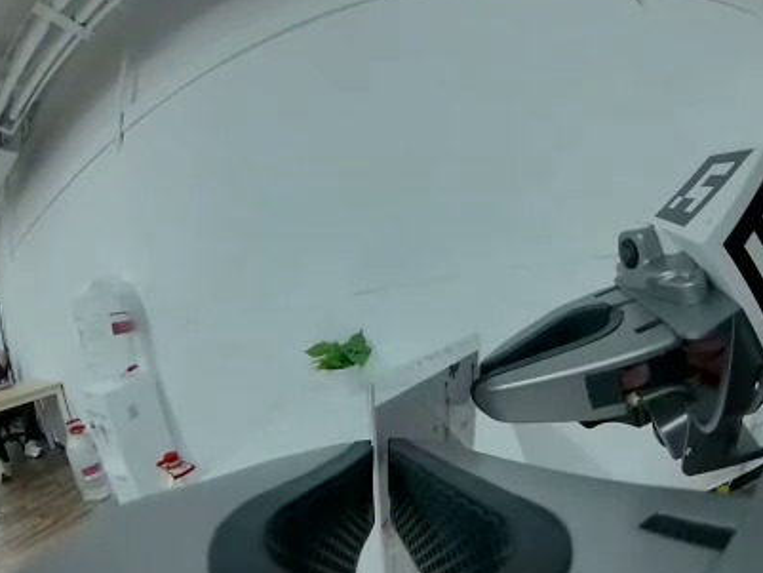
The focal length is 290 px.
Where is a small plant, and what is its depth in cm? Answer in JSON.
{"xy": [345, 355], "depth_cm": 83.3}
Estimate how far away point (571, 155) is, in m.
0.671
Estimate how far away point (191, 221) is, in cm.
97.6
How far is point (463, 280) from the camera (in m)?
0.788
